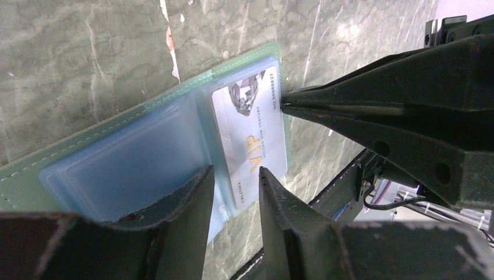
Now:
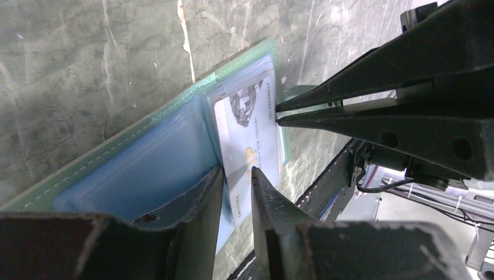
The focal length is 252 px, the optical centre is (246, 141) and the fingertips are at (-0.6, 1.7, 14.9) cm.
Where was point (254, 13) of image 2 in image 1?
[249, 36]
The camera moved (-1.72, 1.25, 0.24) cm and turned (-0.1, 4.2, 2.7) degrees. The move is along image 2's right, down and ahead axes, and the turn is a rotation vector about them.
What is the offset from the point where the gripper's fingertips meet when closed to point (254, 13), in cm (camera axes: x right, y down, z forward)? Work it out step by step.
Match in image 1: (249, 36)
Lens distortion: small
Without the rotation = (249, 36) rotated by (0.1, -4.2, -2.7) degrees = (226, 36)
Parallax in x = 226 - 254 = -28 px
Pixels from centre = 226 - 246 = -20 px
Depth = (focal length * move right - pixels from centre * move ahead) / parallax = (252 * (-1.72) - (-20) * 0.24) / (-28) = (-433.44 - (-4.8)) / (-28) = -428.64 / (-28) = 15.3 cm
Right of the camera = (x - centre x) * depth / focal length = (254 - 246) * 15.3 / 252 = 0.5 cm
Down from the camera = (y - centre y) * depth / focal length = (13 - 141) * 15.3 / 252 = -7.8 cm
Offset = (right, down, depth) - fingertips = (0.5, -7.8, 15.3) - (-0.6, 1.7, 14.9) = (1.1, -9.5, 0.4) cm
Would the fingertips close on that exact spot? no
